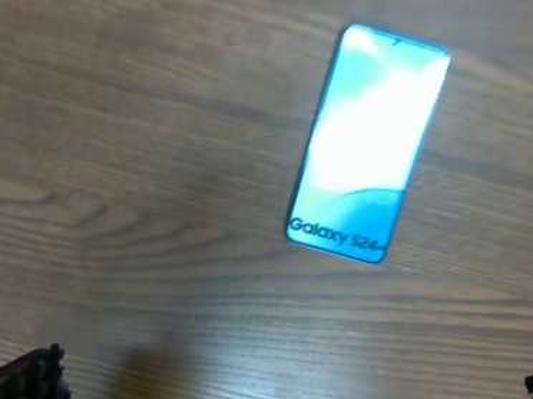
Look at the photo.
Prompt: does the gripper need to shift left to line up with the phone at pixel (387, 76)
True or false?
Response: false

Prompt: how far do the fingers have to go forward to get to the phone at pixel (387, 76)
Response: 26.1 centimetres

